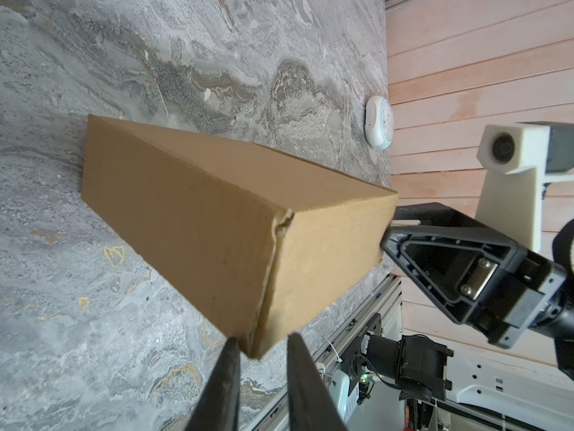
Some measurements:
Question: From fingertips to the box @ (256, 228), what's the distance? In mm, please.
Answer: roughly 41 mm

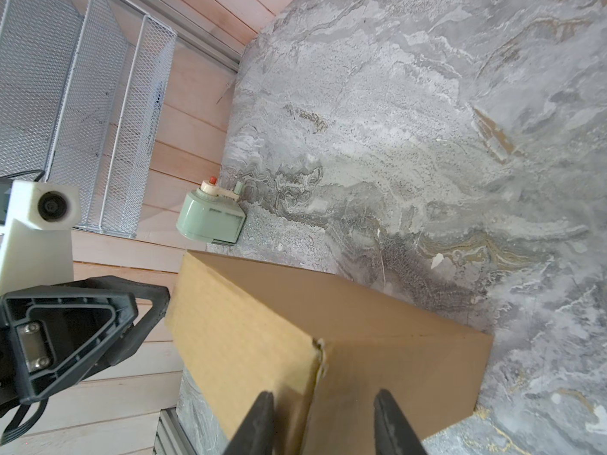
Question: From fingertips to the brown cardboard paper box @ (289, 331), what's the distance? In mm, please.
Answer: roughly 24 mm

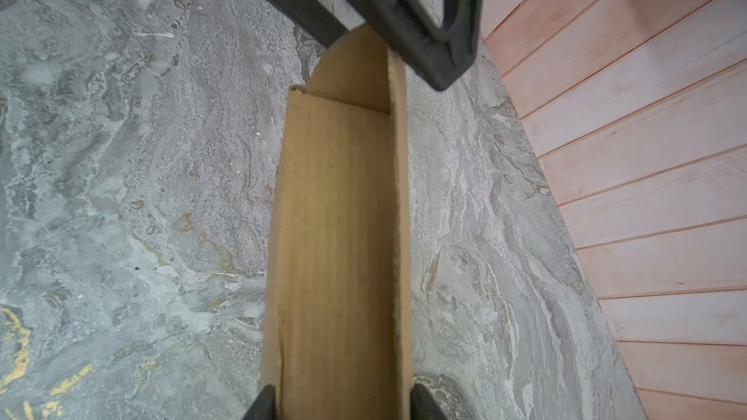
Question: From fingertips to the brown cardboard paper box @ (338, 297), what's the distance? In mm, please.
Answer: roughly 33 mm

